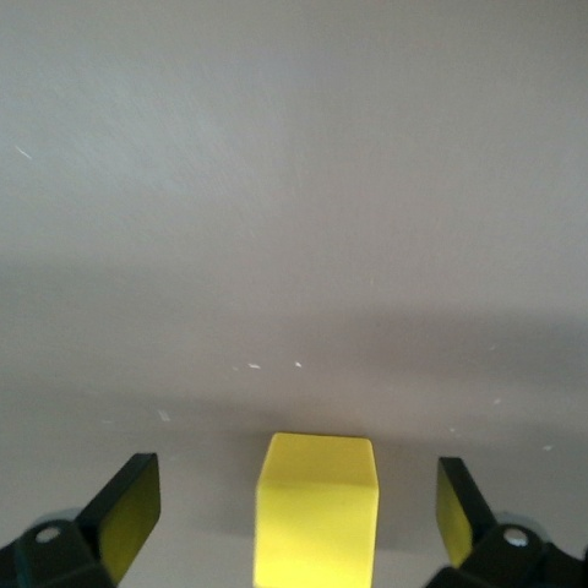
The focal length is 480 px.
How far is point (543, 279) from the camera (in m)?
0.223
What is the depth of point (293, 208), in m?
0.222
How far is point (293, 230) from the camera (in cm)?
22.4
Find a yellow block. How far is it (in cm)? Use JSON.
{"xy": [319, 490], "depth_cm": 19.4}
